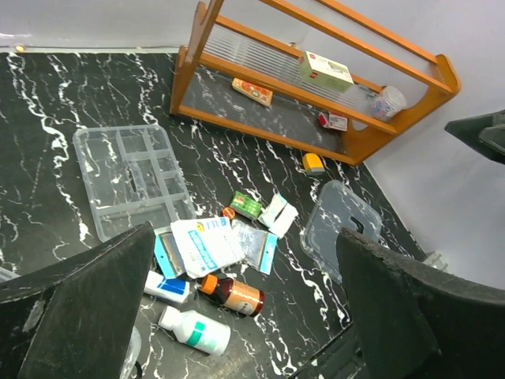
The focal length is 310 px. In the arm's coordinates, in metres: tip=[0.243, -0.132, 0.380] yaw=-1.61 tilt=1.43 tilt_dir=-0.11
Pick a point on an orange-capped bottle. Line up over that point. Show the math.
Orange-capped bottle: pixel (235, 295)
Going straight down, the gripper lands at: (121, 324)
Gap right in the image ≈ 0.151 m
Gap up in the image ≈ 0.048 m
Image right, in the arm's axes = (cos(yaw), sin(yaw)) = (cos(-1.61), sin(-1.61)) = (-0.039, -0.999)
Image up, in the arm's axes = (-sin(yaw), cos(yaw)) = (0.999, -0.039)
Move = gap right * image right + gap up * image up = 0.151 * (-0.039, -0.999) + 0.048 * (0.999, -0.039) = (0.042, -0.153) m
New position = tip + move = (0.243, -0.132) + (0.042, -0.153) = (0.285, -0.285) m
Distance to move = sqrt(0.042^2 + (-0.153)^2) = 0.159 m
Lined up already (within 0.02 m)? 0.159 >= 0.02, so no
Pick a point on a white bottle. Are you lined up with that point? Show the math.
White bottle: pixel (197, 331)
Going straight down, the gripper lands at: (121, 324)
Gap right in the image ≈ 0.095 m
Gap up in the image ≈ -0.006 m
Image right, in the arm's axes = (cos(yaw), sin(yaw)) = (cos(-1.61), sin(-1.61)) = (-0.039, -0.999)
Image up, in the arm's axes = (-sin(yaw), cos(yaw)) = (0.999, -0.039)
Move = gap right * image right + gap up * image up = 0.095 * (-0.039, -0.999) + (-0.006) * (0.999, -0.039) = (-0.010, -0.095) m
New position = tip + move = (0.243, -0.132) + (-0.010, -0.095) = (0.233, -0.227) m
Distance to move = sqrt((-0.010)^2 + (-0.095)^2) = 0.096 m
Lined up (within 0.02 m)? 0.096 >= 0.02, so no
